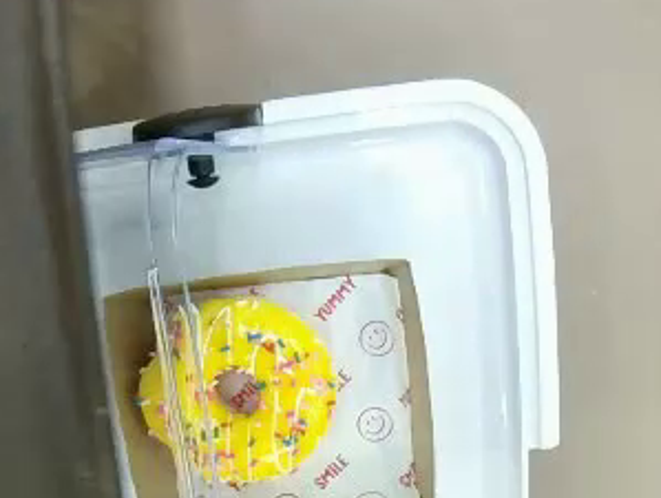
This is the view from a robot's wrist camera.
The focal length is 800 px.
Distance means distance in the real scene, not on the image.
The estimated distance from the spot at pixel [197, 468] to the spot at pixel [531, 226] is 19.8 cm.
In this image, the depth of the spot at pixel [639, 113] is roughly 38.6 cm.
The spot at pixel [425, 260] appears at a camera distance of 38.9 cm.
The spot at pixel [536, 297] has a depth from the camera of 37.1 cm.
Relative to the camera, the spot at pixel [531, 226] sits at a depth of 36.8 cm.
